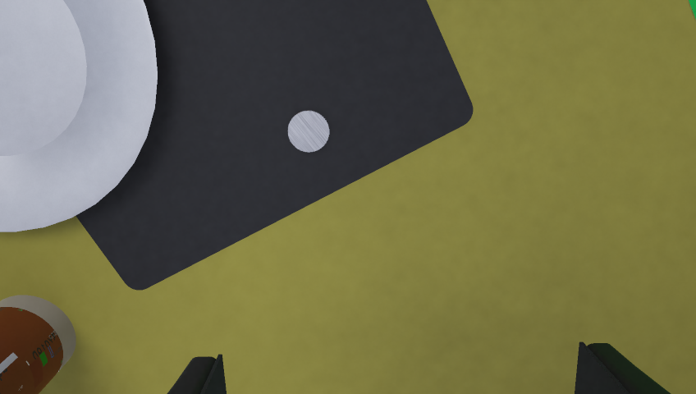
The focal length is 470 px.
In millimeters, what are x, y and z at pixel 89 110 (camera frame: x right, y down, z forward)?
(-141, -47, 255)

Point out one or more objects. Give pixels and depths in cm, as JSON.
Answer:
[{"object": "coin", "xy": [309, 131], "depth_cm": 26.6}]

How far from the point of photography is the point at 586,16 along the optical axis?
0.836 ft

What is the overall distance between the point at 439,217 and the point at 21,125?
0.244 meters

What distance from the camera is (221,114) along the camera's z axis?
0.867 feet

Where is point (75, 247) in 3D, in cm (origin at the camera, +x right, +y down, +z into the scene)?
(-16.6, 3.1, 28.5)

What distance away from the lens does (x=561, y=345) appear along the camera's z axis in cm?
31.2

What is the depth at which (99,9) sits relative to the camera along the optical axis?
0.780 ft

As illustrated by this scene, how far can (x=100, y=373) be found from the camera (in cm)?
30.9

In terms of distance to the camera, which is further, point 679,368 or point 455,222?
point 679,368

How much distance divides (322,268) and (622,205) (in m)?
0.188

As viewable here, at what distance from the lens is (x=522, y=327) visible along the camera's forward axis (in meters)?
0.307

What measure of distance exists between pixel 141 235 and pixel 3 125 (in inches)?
3.72

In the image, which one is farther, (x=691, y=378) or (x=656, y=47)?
(x=691, y=378)

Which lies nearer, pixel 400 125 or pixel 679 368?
pixel 400 125

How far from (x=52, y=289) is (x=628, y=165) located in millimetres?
361

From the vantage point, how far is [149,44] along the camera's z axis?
239 mm

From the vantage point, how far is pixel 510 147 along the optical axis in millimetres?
274
